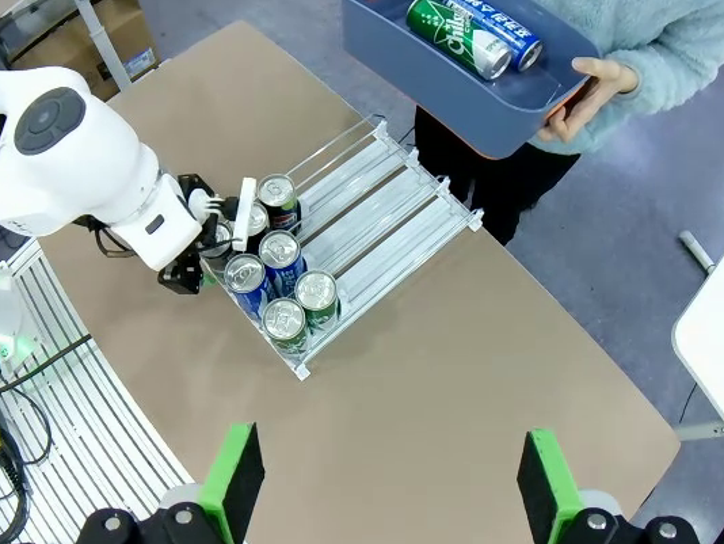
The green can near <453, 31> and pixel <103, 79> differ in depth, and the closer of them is the green can near <453, 31>.
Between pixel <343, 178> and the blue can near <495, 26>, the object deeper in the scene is pixel <343, 178>.
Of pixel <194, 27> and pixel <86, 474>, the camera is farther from pixel <194, 27>.
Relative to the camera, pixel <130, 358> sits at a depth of 27.3 inches.
